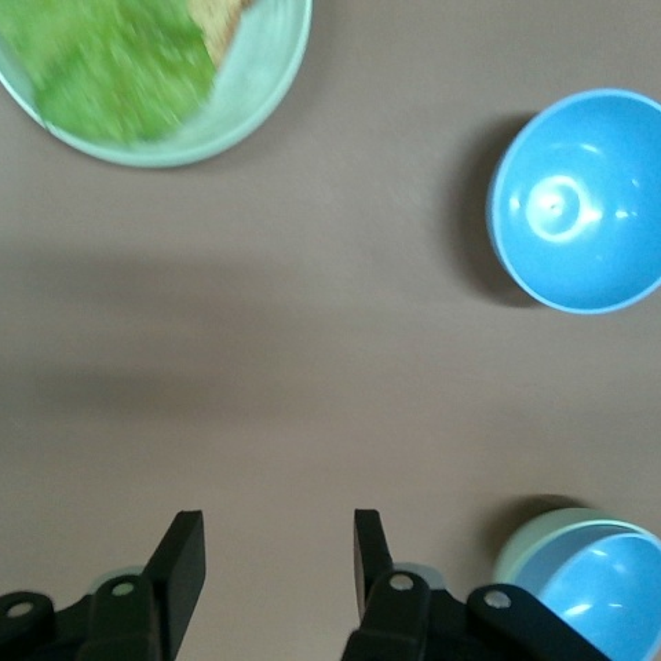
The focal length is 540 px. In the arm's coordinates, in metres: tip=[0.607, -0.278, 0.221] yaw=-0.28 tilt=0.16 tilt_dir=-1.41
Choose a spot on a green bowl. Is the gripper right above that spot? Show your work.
Green bowl: pixel (540, 539)
Spot straight below the gripper: (276, 350)
Offset right in the image ≈ 0.185 m
Offset up in the image ≈ -0.136 m
Image right, in the arm's axes = (cos(yaw), sin(yaw)) = (cos(-0.28), sin(-0.28)) = (0.961, -0.276)
Image up, in the arm's axes = (-sin(yaw), cos(yaw)) = (0.276, 0.961)
Move = offset right × image right + offset up × image up = 0.185 × (0.961, -0.276) + (-0.136) × (0.276, 0.961) = (0.140, -0.182) m
Goal = tip + move = (0.607, -0.278) + (0.140, -0.182) = (0.747, -0.460) m
Length of the move = √(0.140² + (-0.182)²) = 0.230 m
Lined up (within 0.02 m)? 0.230 ≥ 0.02, so no
